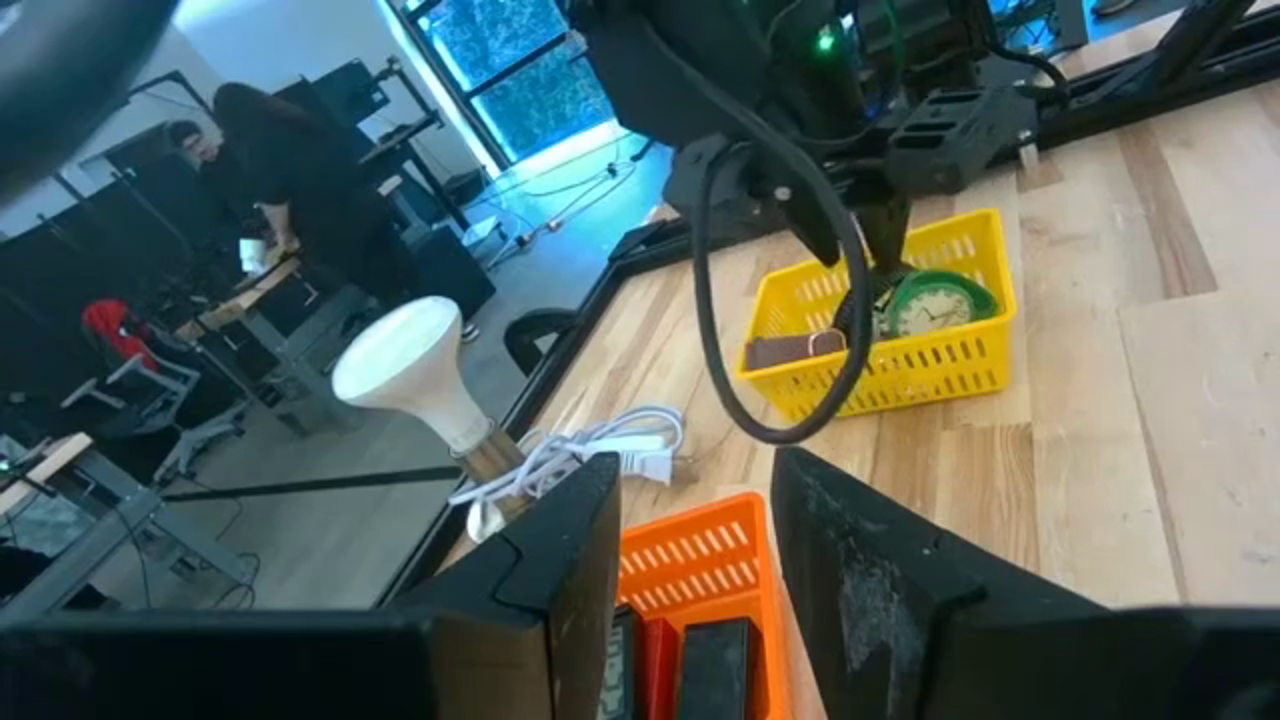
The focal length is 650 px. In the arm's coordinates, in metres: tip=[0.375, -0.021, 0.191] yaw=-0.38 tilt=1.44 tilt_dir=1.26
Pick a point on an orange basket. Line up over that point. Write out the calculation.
Orange basket: at (689, 571)
Where the gripper would land: below the picture
Gap right in the picture ≈ -0.075 m
Gap up in the picture ≈ 0.154 m
Picture right, in the arm's axes = (cos(yaw), sin(yaw)) = (cos(-0.38), sin(-0.38)) = (0.929, -0.371)
Picture up, in the arm's axes = (-sin(yaw), cos(yaw)) = (0.371, 0.929)
Move = gap right * picture right + gap up * picture up = -0.075 * (0.929, -0.371) + 0.154 * (0.371, 0.929) = (-0.013, 0.171) m
New position = tip + move = (0.375, -0.021) + (-0.013, 0.171) = (0.362, 0.150) m
Distance to move = sqrt((-0.013)^2 + 0.171^2) = 0.171 m
Lined up before moving (within 0.02 m)? 0.171 >= 0.02, so no
